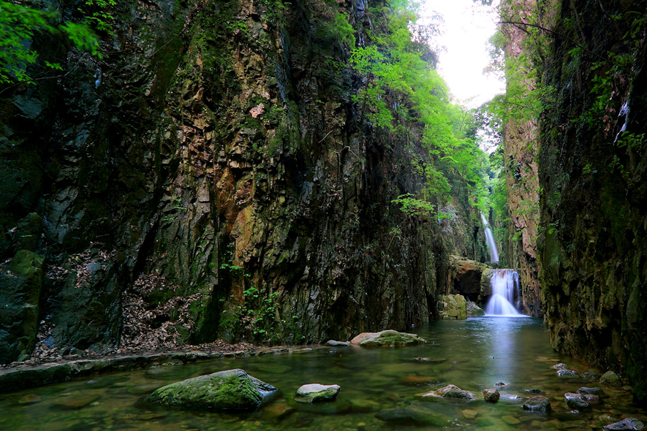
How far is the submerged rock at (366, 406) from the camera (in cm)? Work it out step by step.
Edges: (350, 405), (379, 405)
Actual span ≈ 36.4 cm
Span in the image = 379 - 350 = 29 px
Focal length ≈ 340 px
Distance = focal length * actual span / span in the image = 340 * 36.4 / 29 = 426.8 cm
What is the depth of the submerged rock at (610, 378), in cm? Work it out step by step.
Edges: (599, 380), (621, 380)
Actual span ≈ 30.8 cm
Span in the image = 621 - 599 = 22 px
Distance = focal length * actual span / span in the image = 340 * 30.8 / 22 = 476.0 cm
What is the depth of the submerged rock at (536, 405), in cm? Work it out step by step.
Edges: (522, 405), (550, 405)
Actual span ≈ 33.2 cm
Span in the image = 550 - 522 = 28 px
Distance = focal length * actual span / span in the image = 340 * 33.2 / 28 = 403.1 cm
